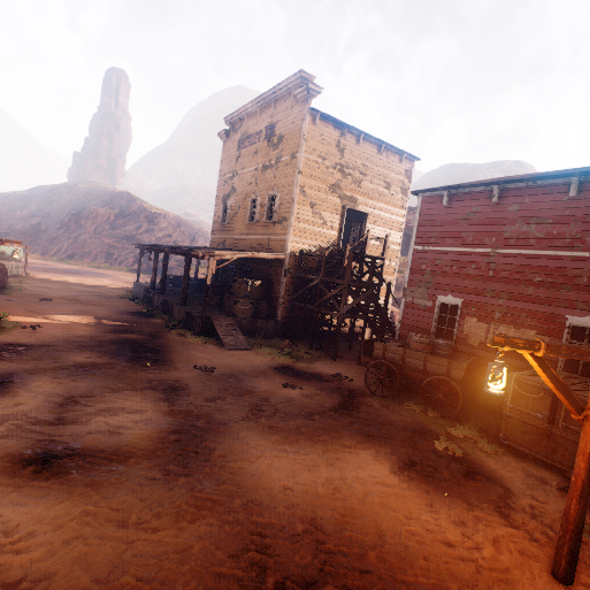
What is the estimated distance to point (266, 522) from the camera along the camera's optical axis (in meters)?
5.08

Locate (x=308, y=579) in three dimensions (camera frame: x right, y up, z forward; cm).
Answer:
(16, -329, 425)

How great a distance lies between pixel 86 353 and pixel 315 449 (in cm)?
813

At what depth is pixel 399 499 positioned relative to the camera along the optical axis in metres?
6.06

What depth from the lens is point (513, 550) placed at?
17.0 feet

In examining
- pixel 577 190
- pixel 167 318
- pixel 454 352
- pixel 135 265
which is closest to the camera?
pixel 577 190

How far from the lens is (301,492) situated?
19.3 feet

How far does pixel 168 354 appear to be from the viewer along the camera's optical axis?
12.7 meters

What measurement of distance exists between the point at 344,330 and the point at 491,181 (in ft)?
36.5

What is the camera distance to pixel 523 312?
10733 millimetres

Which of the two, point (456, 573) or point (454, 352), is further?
point (454, 352)

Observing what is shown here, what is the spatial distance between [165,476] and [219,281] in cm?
2040

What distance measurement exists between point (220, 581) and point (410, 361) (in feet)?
27.0

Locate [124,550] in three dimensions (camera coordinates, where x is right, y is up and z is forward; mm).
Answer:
(-1979, -2971, 4296)

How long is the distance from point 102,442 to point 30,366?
4.84 metres

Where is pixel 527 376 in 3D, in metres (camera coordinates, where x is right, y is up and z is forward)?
(5.58, -1.96, 8.76)

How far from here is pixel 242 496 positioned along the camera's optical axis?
18.3 ft

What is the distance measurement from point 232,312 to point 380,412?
8.78 m

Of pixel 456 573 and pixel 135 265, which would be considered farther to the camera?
pixel 135 265

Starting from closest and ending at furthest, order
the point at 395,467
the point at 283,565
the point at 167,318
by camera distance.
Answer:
the point at 283,565 < the point at 395,467 < the point at 167,318

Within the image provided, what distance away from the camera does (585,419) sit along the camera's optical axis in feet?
15.3

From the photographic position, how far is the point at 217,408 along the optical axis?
874 centimetres

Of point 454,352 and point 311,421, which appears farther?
point 454,352
